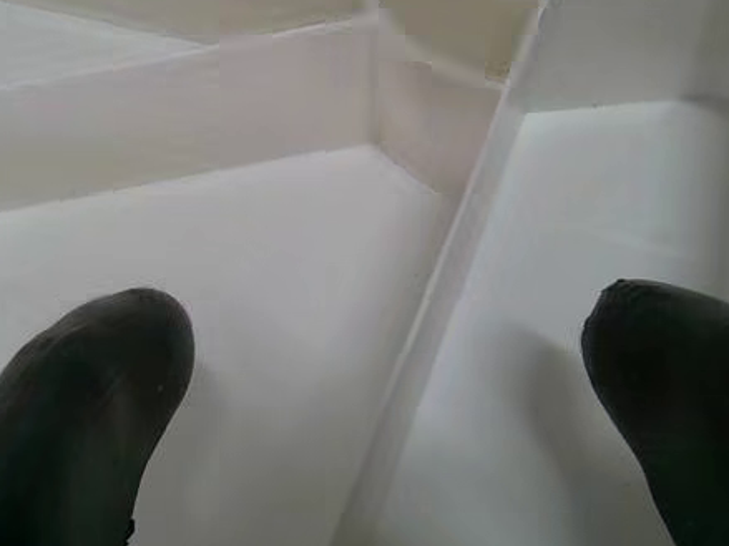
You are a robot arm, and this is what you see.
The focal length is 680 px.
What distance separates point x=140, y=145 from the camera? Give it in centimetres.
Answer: 16.6 centimetres
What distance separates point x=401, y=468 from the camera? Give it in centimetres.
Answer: 11.1 centimetres
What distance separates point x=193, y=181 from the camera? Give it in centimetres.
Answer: 16.8 centimetres
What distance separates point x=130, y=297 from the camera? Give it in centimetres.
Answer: 9.2 centimetres
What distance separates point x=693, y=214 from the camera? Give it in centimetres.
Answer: 14.0 centimetres
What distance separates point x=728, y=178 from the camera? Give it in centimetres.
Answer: 14.5 centimetres
